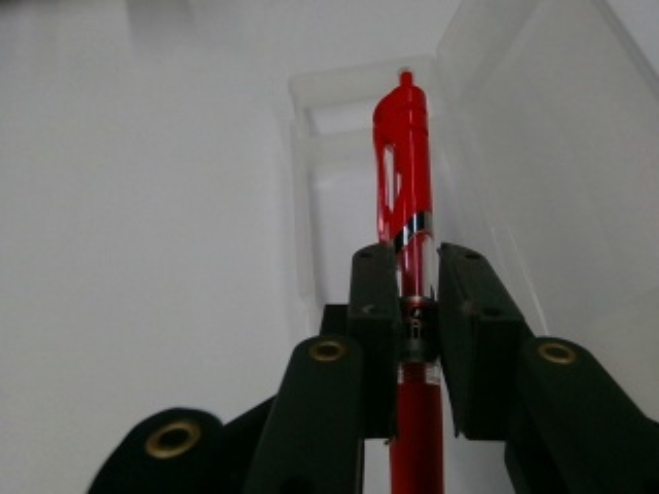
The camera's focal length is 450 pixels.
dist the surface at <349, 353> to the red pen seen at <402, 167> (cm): 5
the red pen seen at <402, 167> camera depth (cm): 10
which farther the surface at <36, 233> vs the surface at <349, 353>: surface at <36, 233>
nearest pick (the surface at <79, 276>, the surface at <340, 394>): surface at <340, 394>
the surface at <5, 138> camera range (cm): 26
